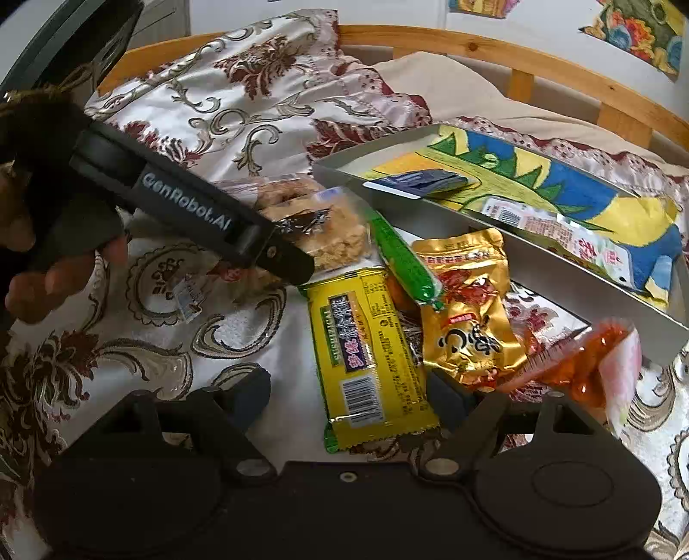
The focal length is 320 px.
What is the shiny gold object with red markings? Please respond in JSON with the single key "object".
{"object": "wrapped snack packet"}
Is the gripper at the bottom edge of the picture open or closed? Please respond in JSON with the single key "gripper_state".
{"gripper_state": "open"}
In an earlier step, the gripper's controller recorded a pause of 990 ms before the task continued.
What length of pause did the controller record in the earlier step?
The controller recorded a pause of 990 ms.
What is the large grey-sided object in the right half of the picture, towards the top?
It is a shallow open box.
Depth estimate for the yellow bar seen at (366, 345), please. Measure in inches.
6.9 inches
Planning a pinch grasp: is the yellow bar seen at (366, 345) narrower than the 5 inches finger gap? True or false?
true
